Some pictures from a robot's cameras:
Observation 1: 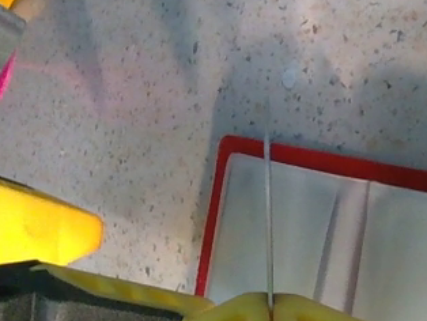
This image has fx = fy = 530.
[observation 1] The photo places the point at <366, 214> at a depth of 16.1 centimetres.
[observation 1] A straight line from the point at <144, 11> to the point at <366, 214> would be 17.5 centimetres long.
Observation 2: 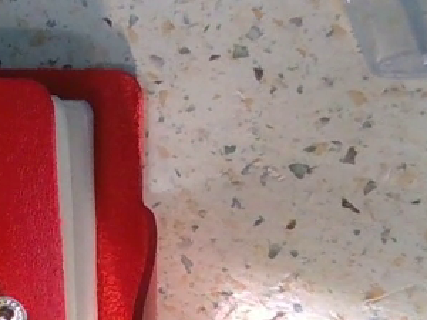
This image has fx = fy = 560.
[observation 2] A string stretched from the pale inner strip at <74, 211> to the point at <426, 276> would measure 7.2 centimetres.
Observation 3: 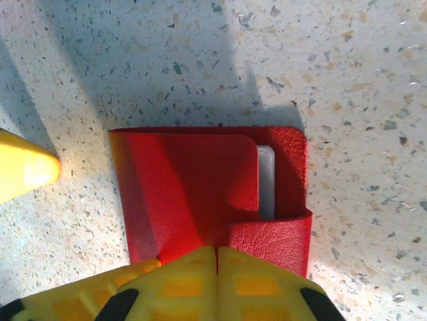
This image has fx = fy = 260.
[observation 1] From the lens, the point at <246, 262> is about 20.0 centimetres away.
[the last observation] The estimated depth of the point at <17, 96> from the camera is 16.3 centimetres.
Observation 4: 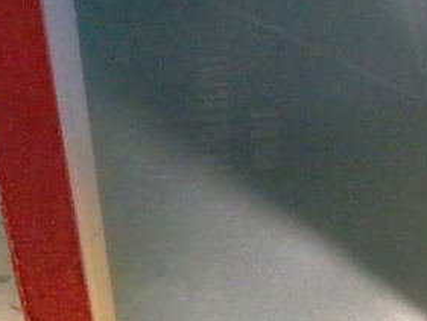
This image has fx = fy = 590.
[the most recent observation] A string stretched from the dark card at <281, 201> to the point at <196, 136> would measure 1.5 centimetres.
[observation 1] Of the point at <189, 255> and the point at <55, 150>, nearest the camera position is the point at <189, 255>.
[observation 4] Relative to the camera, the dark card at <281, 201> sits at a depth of 8.2 centimetres.
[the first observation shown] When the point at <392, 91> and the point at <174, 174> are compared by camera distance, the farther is the point at <174, 174>.
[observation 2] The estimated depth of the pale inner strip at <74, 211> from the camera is 11.4 centimetres.
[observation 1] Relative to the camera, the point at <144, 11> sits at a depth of 28.1 centimetres.
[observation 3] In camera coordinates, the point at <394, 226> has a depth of 8.3 centimetres.
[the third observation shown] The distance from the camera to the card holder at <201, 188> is 9.9 centimetres.
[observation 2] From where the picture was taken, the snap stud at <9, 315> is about 12.0 centimetres away.
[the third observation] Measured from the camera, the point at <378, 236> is 8.5 centimetres away.
